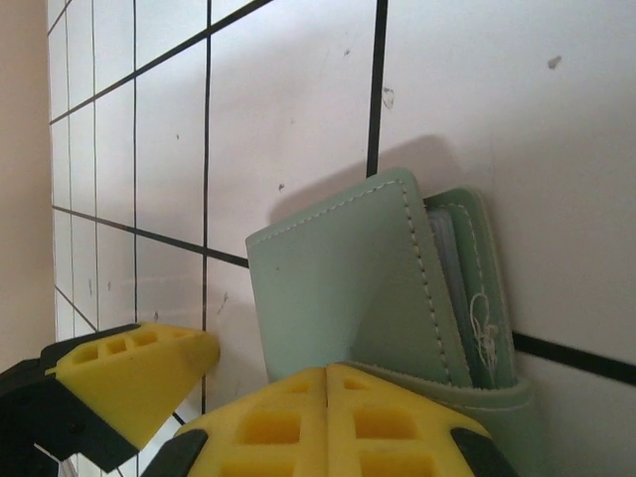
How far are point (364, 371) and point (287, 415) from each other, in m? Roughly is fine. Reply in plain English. About 0.03 meters, straight-line.
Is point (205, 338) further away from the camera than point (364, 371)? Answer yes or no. yes
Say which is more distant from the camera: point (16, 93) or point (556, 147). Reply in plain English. That's point (16, 93).
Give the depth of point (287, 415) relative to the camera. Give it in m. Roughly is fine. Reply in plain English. Approximately 0.07 meters.
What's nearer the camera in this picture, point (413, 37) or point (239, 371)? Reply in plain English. point (413, 37)
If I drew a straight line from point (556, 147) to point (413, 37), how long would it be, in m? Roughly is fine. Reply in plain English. Best guess: 0.05 meters.
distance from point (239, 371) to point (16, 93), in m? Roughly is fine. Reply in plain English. 0.52 meters or so.
